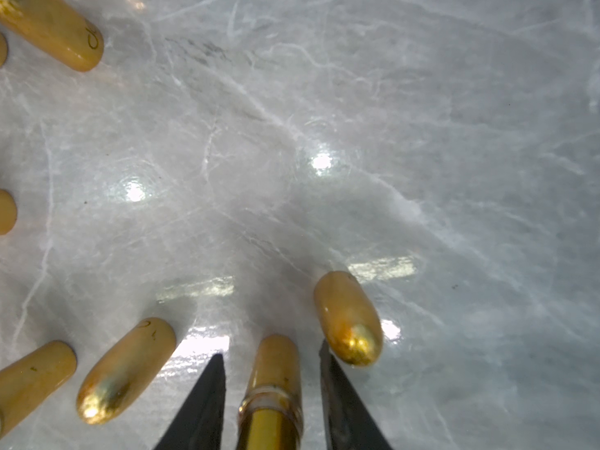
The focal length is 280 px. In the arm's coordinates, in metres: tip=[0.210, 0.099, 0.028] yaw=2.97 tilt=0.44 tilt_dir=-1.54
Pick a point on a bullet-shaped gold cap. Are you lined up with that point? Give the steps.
Bullet-shaped gold cap: pixel (122, 373)
Spot straight below the gripper: (275, 369)
Error right in the image: about -0.051 m
Error up in the image: about 0.000 m
Image right, in the arm's axes = (cos(yaw), sin(yaw)) = (cos(2.97), sin(2.97)) = (-0.985, 0.171)
Image up, in the arm's axes = (-sin(yaw), cos(yaw)) = (-0.171, -0.985)
Move = error right * image right + error up * image up = -0.051 * (-0.985, 0.171) + 0.000 * (-0.171, -0.985) = (0.050, -0.009) m
New position = tip + move = (0.210, 0.099) + (0.050, -0.009) = (0.260, 0.090) m
Distance to move = sqrt(0.050^2 + (-0.009)^2) = 0.051 m
Lined up (within 0.02 m)? 0.051 >= 0.02, so no
